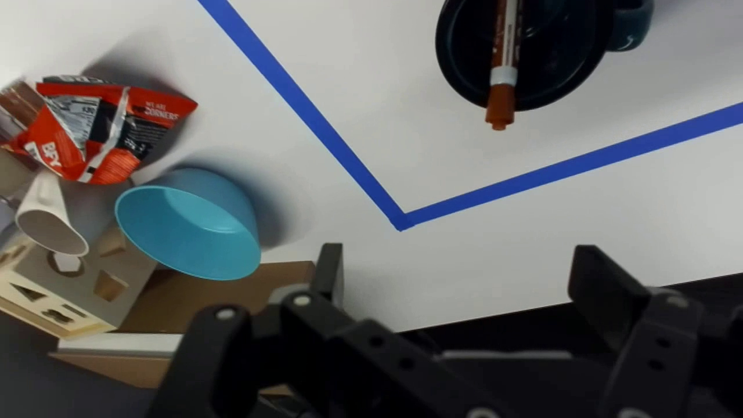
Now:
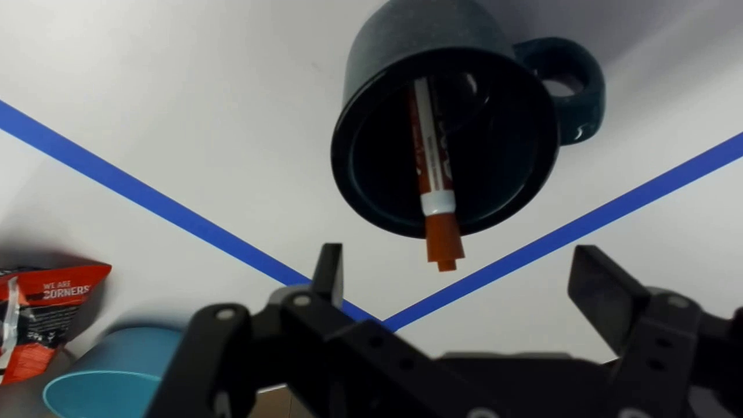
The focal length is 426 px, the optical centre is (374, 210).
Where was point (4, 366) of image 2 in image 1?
[96, 165]
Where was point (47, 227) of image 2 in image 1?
[158, 54]
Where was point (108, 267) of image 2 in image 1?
[195, 104]
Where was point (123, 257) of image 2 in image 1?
[211, 98]
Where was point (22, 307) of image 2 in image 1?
[127, 115]
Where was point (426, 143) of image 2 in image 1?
[506, 29]
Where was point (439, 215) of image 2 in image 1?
[502, 85]
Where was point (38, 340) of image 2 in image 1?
[131, 148]
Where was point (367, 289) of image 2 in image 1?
[402, 179]
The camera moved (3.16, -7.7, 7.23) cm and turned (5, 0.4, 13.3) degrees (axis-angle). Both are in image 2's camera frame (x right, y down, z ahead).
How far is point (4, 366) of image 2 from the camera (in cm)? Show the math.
In image 1: (96, 165)
Lens distortion: small
Corrected for the turn = (96, 165) rotated by (-5, -0.4, -13.3) degrees = (93, 268)
Parallax in y = 268 − 366 = -98 px
Pixels from centre = 268 − 210 = 58 px
Depth = (focal length × move down − pixels from centre × move ahead) / parallax = (426 × (-7.7) − 58 × 7.23) / (-98) = (-3280.2 − 419.34) / (-98) = -3699.54 / (-98) = 37.8 cm
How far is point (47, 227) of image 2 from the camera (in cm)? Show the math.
In image 1: (158, 54)
Lens distortion: small
Corrected for the turn = (158, 54) rotated by (-5, -0.4, -13.3) degrees = (134, 147)
Parallax in x = 134 − 47 = 87 px
Pixels from centre = 134 − 374 = -240 px
Depth = (focal length × move right − pixels from centre × move ahead) / parallax = (426 × 3.16 − (-240) × 7.23) / 87 = (1346.16 − (-1735.2)) / 87 = 3081.36 / 87 = 35.4 cm
